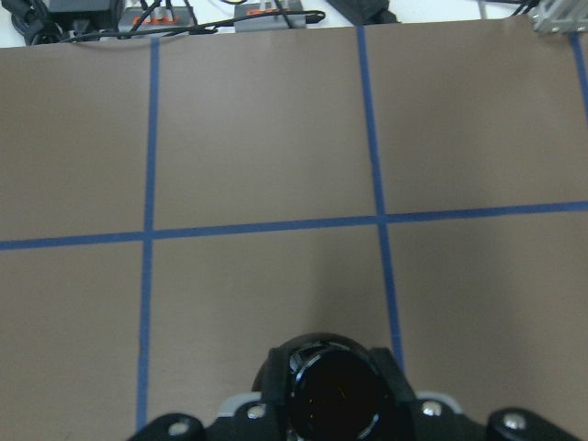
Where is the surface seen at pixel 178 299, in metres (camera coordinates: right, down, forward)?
(-0.119, 0.079, 0.424)

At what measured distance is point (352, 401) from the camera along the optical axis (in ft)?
0.466

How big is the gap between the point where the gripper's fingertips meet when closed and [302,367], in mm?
19

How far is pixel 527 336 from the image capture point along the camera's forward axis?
417mm

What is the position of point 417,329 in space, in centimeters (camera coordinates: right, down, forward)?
(11.8, 10.8, 41.8)

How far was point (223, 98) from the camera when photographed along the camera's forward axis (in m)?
0.484

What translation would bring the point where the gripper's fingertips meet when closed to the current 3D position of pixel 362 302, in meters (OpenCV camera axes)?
(0.052, 0.025, 0.264)

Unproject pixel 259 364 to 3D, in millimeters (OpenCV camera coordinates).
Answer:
(-37, 139, 408)

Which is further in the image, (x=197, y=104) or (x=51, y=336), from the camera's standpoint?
(x=197, y=104)

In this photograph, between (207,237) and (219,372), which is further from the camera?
(207,237)

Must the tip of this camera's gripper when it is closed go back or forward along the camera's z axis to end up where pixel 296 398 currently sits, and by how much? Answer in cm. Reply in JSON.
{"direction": "back", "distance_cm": 1.8}

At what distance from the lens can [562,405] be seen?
400mm

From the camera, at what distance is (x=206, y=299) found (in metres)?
0.424

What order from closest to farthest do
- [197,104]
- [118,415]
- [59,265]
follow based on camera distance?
[118,415] < [59,265] < [197,104]

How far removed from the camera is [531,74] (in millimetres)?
495

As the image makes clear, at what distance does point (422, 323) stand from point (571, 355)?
0.148 m

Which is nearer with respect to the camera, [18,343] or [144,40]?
[18,343]

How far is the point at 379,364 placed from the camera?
0.144m

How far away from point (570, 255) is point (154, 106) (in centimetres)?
47.6

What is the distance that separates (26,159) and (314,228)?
324 mm

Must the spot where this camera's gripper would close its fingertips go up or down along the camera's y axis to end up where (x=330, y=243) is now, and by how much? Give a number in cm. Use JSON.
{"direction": "up", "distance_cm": 3.3}

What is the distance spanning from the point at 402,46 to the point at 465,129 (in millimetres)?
125

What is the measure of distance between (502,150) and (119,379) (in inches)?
18.17

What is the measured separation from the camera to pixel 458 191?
1.498 feet

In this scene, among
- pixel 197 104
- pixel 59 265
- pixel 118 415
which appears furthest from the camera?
pixel 197 104

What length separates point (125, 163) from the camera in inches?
18.22

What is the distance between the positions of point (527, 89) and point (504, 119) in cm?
5.0
